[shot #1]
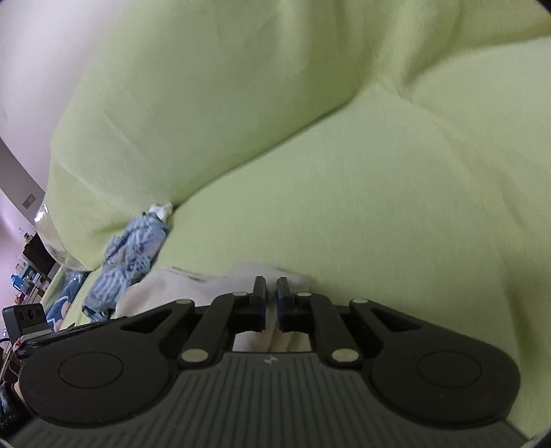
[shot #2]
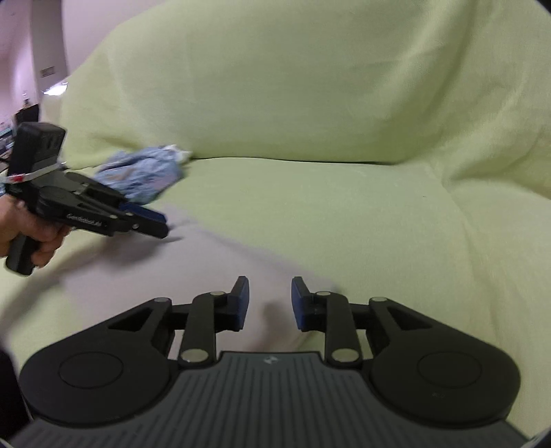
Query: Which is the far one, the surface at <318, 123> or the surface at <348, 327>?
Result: The surface at <318, 123>.
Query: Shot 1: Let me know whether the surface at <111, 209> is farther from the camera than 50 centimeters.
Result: Yes.
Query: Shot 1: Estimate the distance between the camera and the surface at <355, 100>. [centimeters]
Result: Approximately 38.7 centimeters.
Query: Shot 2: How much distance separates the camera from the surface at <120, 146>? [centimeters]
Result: Approximately 68.3 centimeters.
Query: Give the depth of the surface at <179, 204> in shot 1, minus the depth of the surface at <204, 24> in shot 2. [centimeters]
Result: 21.0 centimeters.
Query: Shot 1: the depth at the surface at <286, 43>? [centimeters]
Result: Approximately 31.8 centimeters.
